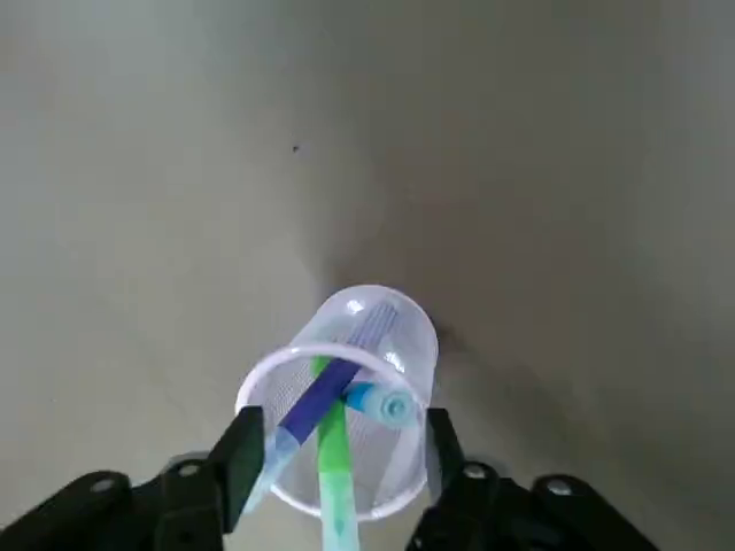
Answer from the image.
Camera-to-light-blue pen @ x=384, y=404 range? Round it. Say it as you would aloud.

eighteen centimetres

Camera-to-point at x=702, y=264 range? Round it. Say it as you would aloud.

twenty-three centimetres

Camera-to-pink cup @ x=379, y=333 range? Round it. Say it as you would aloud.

twenty-two centimetres

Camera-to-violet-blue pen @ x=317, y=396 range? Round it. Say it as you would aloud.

twenty-two centimetres

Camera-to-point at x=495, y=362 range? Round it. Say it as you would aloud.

twenty-seven centimetres

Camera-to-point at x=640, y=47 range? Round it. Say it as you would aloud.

twenty-one centimetres

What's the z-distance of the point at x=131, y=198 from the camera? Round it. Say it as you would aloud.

twenty-nine centimetres

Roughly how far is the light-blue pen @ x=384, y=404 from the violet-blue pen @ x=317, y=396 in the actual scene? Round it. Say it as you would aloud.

five centimetres

